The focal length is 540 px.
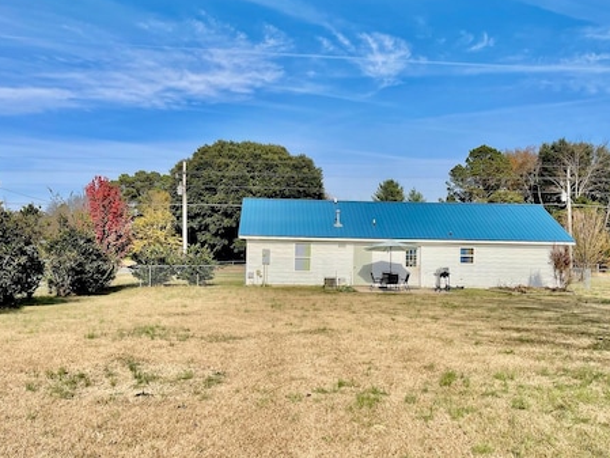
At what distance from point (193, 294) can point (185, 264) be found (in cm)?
474

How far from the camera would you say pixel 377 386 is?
247 inches

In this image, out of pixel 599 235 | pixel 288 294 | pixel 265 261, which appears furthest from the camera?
pixel 599 235

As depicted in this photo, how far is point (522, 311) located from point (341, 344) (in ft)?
26.3

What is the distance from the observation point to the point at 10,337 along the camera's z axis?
9.82 metres

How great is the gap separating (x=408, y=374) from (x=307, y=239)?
1856 cm

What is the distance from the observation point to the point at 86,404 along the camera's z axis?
18.1ft

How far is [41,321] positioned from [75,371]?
6.08 metres

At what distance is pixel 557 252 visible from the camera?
25.7m

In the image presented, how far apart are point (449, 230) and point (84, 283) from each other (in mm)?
16570

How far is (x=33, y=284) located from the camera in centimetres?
1664

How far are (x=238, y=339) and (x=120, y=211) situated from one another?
30979mm

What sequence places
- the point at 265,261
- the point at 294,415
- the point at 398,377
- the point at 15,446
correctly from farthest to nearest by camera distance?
the point at 265,261
the point at 398,377
the point at 294,415
the point at 15,446

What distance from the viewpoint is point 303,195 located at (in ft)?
167

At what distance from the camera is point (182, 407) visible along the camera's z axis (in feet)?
17.8

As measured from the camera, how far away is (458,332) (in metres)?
10.8

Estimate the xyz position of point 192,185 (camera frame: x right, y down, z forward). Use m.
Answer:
(-9.86, -3.76, 47.74)

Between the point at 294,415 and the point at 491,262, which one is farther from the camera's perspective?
the point at 491,262

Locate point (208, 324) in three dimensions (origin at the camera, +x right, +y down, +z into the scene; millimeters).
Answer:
(-2114, 2097, 11814)

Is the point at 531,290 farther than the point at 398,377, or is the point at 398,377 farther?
the point at 531,290

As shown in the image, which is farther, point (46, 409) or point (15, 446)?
point (46, 409)

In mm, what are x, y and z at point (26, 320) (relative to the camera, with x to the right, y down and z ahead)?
(-6445, 2120, 12557)

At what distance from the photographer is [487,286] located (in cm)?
2570
